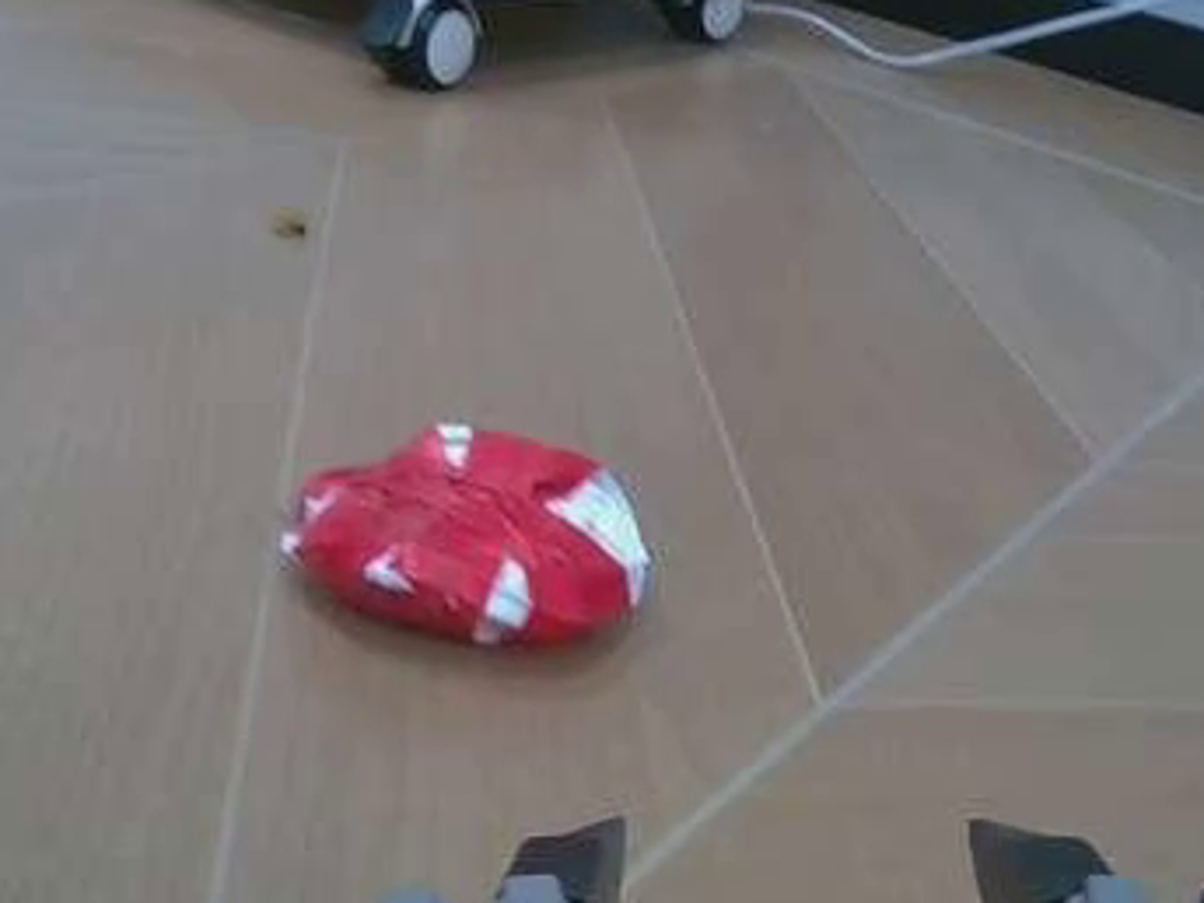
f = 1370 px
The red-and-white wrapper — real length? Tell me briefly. My estimate is 0.091 m.
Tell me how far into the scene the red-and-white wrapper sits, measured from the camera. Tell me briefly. Estimated at 0.338 m.
